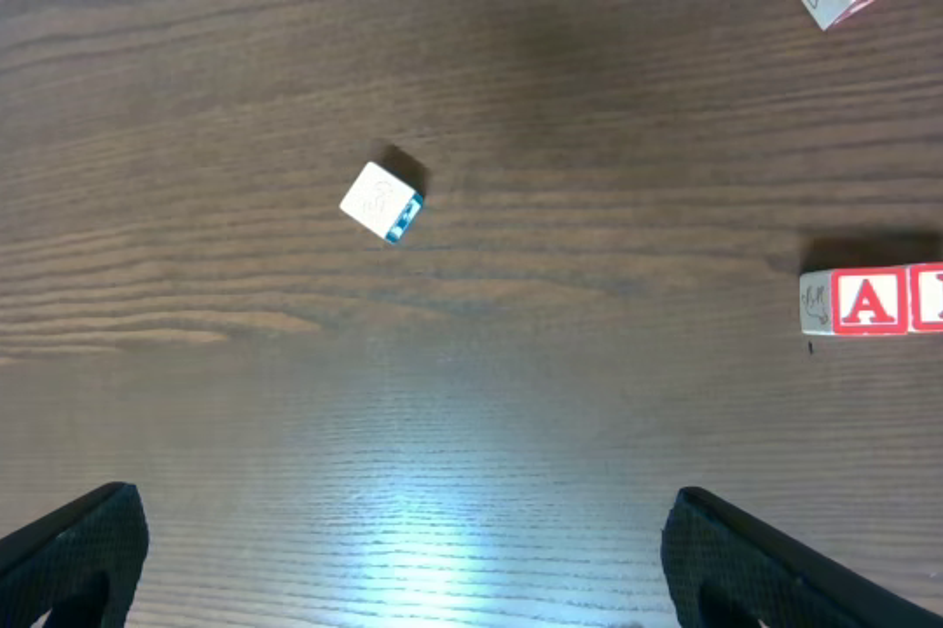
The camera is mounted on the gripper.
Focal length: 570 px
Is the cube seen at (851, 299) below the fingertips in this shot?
no
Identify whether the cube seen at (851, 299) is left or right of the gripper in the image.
right
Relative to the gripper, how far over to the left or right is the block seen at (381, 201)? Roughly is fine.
1 cm to the left
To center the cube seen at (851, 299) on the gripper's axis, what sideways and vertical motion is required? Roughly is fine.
20 cm to the right, 3 cm down
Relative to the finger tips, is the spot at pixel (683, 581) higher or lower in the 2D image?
lower
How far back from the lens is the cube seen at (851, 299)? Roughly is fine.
25 cm
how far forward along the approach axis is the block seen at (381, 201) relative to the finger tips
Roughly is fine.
22 cm
